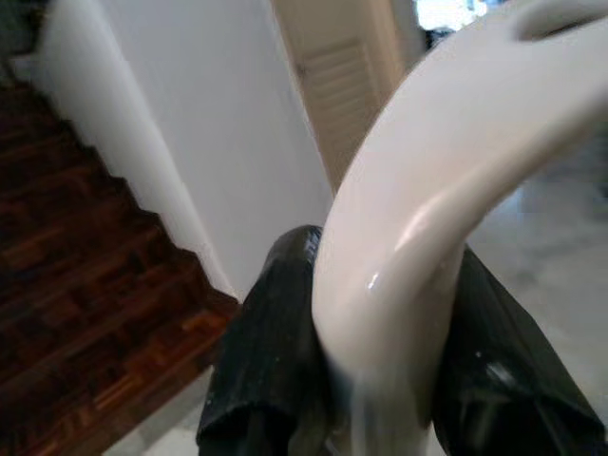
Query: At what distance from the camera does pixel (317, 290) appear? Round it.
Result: roughly 6 centimetres
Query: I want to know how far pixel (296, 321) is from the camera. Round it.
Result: roughly 6 centimetres
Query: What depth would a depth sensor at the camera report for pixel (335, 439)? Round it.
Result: roughly 7 centimetres
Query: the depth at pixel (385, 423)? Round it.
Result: roughly 6 centimetres
